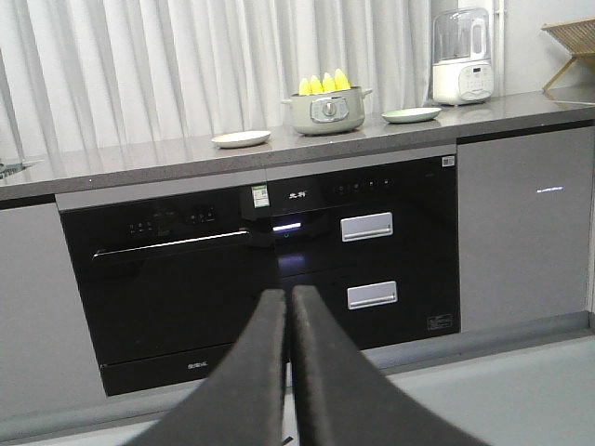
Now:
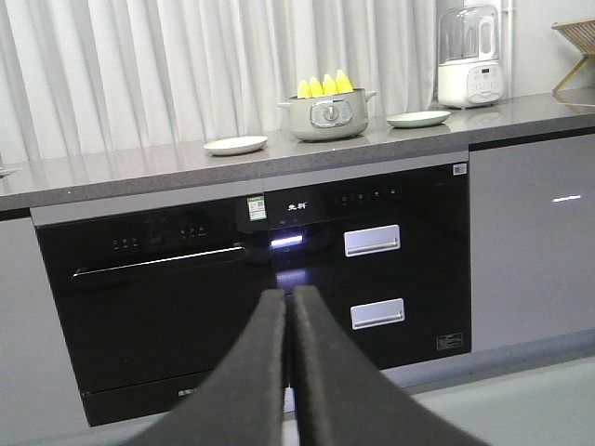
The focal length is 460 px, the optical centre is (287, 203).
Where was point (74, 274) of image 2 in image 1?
[95, 254]
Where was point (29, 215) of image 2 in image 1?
[54, 200]
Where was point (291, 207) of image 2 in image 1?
[292, 195]
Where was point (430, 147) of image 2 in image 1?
[420, 140]
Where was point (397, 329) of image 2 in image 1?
[390, 309]
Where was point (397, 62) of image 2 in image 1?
[394, 62]
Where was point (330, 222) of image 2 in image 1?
[328, 210]
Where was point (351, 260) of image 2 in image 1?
[347, 245]
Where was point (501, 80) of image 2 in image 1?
[492, 79]
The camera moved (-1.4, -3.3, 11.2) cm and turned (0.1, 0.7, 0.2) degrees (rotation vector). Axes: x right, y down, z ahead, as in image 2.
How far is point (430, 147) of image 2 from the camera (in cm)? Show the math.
In image 1: (420, 140)
Lens distortion: small
Without the rotation = (420, 140) rotated by (-0.1, -0.7, -0.2) degrees = (414, 141)
Disparity in x = 414 − 430 = -16 px
Pixels from centre = 414 − 287 = 127 px
Depth = (focal length × move right − pixels from centre × move ahead) ÷ disparity = (460 × (-1.4) − 127 × 11.2) ÷ (-16) = (-644 − 1422.4) ÷ (-16) = -2066.4 ÷ (-16) = 129.2 cm
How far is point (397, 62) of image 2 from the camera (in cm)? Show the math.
In image 1: (394, 62)
Lens distortion: small
Without the rotation = (394, 62) rotated by (-0.1, -0.7, -0.2) degrees = (388, 63)
Disparity in x = 388 − 397 = -9 px, too small to triangulate
Estimated depth ≈ 185.4 cm
